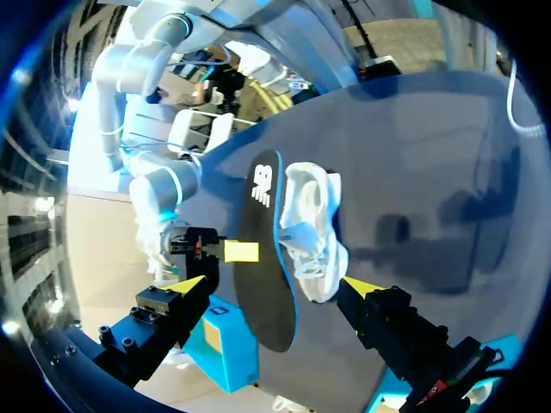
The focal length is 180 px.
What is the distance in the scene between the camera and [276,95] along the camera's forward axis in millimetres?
1647

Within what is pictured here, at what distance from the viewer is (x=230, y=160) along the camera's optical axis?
0.668 metres

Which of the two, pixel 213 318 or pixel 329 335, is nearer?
pixel 329 335

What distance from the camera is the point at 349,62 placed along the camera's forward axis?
1.832 ft

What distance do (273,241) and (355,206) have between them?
0.791 feet

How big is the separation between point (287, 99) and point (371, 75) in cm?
100.9

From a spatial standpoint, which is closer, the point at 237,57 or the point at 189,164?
the point at 189,164

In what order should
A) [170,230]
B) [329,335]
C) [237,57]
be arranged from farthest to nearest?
[237,57]
[329,335]
[170,230]

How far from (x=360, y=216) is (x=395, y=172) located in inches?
4.72

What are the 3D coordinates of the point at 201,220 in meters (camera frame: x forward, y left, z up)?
(0.769, 0.327, -0.045)

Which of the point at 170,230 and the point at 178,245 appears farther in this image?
the point at 170,230

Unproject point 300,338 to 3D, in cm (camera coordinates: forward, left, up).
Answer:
(39.1, -7.1, -33.7)

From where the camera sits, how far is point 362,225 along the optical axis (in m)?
0.341

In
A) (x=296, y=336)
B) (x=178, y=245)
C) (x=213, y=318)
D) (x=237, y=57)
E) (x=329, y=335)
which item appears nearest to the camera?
(x=178, y=245)

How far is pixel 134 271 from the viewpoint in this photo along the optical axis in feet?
5.709

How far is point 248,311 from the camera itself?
20.9cm

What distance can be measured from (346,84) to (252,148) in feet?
1.836

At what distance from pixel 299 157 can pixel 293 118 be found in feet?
0.451

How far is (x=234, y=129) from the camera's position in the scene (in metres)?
1.886

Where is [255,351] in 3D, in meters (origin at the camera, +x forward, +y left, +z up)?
(0.470, 0.063, -0.468)

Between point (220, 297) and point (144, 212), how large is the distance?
45.6 centimetres

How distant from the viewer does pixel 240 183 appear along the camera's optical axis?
60.7 centimetres

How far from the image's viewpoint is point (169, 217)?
0.361 meters
